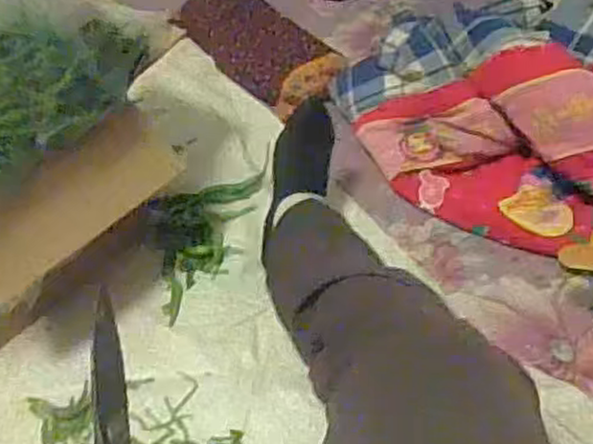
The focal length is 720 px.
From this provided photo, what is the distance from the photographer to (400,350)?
0.443 m

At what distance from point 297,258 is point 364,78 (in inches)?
12.43

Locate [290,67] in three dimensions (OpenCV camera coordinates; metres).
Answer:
(-0.008, -0.212, 0.969)

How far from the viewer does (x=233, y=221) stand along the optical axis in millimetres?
819

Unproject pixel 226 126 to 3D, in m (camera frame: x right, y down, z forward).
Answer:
(-0.093, -0.127, 0.945)

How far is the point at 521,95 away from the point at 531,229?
0.143 m

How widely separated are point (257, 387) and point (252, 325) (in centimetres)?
6.9

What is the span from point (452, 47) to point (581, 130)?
6.63 inches

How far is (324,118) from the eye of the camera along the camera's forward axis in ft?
2.487

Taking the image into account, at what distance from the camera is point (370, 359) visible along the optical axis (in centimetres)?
44.8

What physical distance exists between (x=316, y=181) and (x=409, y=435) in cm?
38.7

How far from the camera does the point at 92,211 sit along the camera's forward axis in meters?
0.660

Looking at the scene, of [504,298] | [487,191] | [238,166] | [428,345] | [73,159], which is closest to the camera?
[428,345]

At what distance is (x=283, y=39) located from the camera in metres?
1.041

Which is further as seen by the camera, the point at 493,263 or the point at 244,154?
the point at 244,154

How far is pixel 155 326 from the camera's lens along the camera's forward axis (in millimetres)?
724

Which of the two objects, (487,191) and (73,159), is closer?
(73,159)

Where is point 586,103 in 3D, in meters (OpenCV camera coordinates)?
(0.291, -0.119, 0.719)

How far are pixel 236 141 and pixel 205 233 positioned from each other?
6.55 inches

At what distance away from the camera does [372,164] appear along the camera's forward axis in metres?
0.851

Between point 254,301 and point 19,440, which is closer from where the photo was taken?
point 19,440

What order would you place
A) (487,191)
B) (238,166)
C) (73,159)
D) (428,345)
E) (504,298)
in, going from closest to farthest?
(428,345)
(73,159)
(504,298)
(487,191)
(238,166)

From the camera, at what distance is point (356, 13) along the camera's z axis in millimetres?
1156
